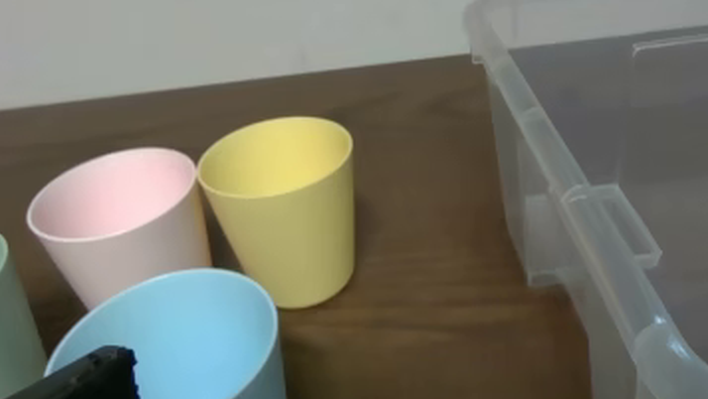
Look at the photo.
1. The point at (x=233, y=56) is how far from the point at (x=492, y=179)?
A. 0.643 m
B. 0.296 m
B
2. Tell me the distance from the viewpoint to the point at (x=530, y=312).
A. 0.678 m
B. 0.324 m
B
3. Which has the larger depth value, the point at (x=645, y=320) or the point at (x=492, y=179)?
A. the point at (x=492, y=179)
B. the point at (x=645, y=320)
A
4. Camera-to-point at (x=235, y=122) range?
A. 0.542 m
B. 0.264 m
A
